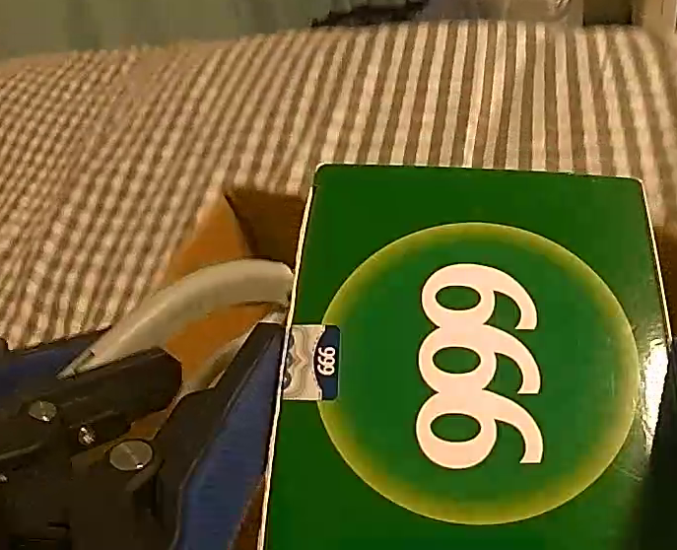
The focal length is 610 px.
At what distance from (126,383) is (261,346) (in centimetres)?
6.2

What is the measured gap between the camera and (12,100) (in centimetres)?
64.4

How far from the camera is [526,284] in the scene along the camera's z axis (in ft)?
0.371

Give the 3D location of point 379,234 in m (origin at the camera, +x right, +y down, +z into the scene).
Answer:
(0.008, -0.008, 0.123)

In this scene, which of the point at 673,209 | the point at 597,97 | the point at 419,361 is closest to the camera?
the point at 419,361

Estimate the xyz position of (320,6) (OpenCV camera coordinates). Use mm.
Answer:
(-96, -979, 2105)

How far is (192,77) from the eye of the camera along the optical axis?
60.1 cm

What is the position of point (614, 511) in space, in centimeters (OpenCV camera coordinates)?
(4.4, 4.2, 9.1)

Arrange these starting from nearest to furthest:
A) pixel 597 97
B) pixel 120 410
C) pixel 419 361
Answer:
pixel 419 361 → pixel 120 410 → pixel 597 97

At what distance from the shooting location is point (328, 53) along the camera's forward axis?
1.807 ft

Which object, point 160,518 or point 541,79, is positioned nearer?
point 160,518

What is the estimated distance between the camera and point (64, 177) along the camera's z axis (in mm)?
557

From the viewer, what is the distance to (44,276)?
0.466 m

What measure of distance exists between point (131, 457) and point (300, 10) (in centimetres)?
210.2

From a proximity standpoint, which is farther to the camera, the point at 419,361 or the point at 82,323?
the point at 82,323

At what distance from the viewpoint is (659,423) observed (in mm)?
96

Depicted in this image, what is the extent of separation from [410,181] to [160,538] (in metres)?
0.087

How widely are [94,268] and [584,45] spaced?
449 mm

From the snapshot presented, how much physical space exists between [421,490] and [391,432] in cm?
1.2

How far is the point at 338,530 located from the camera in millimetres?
98

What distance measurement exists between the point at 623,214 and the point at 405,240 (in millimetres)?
46

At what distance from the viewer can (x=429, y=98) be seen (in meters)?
0.473

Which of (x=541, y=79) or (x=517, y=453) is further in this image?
(x=541, y=79)
